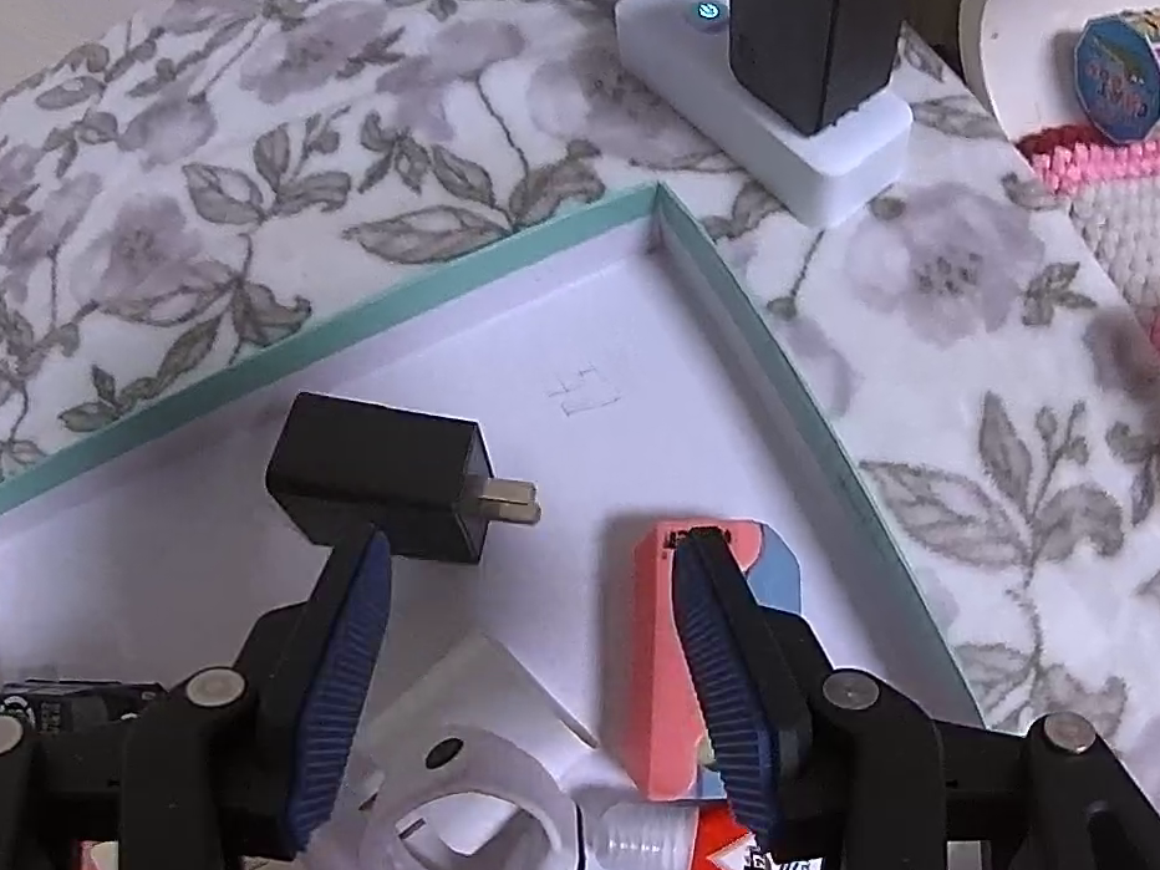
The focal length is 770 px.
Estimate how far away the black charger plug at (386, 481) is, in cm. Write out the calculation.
True size ≈ 7.0 cm
Opposite edges: (271, 461), (539, 508)
Size in the image = √((539 − 271)² + (508 − 461)²) = 272 px
Distance = focal length × true size ÷ size in the image = 770 × 7.0 ÷ 272 = 19.8 cm
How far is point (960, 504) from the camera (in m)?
0.184
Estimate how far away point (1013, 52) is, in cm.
24.6
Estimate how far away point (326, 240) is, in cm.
27.1
